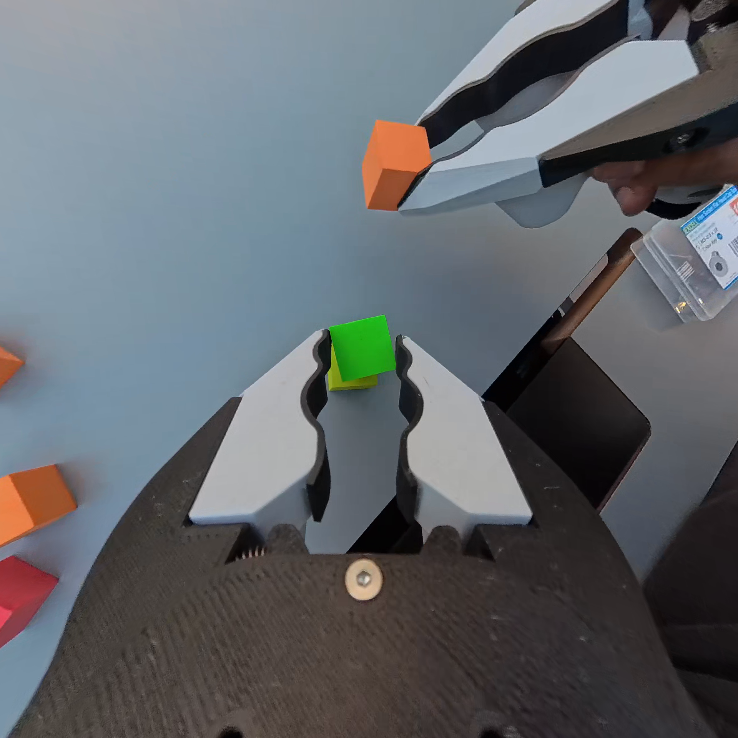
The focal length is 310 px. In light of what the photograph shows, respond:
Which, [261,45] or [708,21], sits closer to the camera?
[708,21]

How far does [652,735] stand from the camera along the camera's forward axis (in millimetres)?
36

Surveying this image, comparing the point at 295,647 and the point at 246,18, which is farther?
the point at 246,18

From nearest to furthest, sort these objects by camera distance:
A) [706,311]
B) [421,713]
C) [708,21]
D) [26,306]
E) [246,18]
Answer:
[421,713] → [708,21] → [26,306] → [246,18] → [706,311]

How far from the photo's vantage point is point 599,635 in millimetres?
47

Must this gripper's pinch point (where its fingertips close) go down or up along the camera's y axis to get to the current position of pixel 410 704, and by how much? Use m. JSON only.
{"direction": "down", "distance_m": 0.056}

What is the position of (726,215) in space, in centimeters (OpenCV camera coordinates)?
(28.8, -12.4, 25.0)

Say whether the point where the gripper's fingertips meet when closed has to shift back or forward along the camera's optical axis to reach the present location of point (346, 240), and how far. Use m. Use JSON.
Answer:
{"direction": "forward", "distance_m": 0.052}

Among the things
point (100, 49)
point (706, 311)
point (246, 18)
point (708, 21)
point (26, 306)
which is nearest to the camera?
point (708, 21)

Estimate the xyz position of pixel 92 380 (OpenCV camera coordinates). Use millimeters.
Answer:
(-148, 6, 166)

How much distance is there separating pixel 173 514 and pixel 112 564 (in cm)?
1.1

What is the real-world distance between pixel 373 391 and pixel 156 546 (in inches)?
5.68

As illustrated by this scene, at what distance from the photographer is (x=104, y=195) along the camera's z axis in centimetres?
17.9

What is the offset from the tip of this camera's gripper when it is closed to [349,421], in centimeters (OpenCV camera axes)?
(-1.2, 4.7, 3.7)

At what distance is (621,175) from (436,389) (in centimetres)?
11.5

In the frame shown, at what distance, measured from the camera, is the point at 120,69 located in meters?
0.190

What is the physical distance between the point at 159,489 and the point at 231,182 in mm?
196

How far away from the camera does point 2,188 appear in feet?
0.553

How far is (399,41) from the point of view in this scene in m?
0.233

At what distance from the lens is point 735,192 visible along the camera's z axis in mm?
255

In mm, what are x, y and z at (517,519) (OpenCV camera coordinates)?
(30, 31, 63)

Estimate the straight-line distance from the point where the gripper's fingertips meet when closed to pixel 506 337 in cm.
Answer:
11.7

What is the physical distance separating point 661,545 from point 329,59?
1.368ft

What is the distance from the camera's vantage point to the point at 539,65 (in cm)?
12.4

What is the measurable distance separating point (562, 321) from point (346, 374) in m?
0.192

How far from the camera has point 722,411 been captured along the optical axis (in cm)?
24.6

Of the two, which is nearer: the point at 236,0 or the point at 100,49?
the point at 100,49
